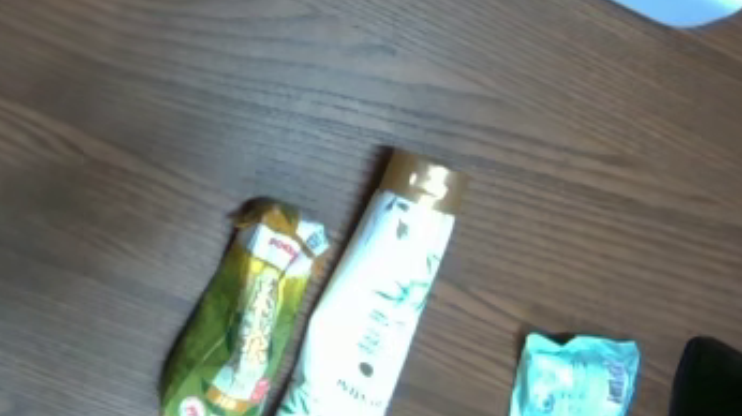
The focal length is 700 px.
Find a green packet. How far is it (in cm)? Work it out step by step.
Position in the image: (234, 339)
Opposite edges: (198, 305), (286, 340)
Apparent size = √((286 − 198)² + (340 − 305)²) = 95 px
Actual size ≈ 5.6 cm
Depth = focal length × actual size ÷ apparent size = 700 × 5.6 ÷ 95 = 41.3 cm
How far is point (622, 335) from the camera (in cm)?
47.7
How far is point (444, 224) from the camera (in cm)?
40.5
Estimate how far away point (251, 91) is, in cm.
42.3
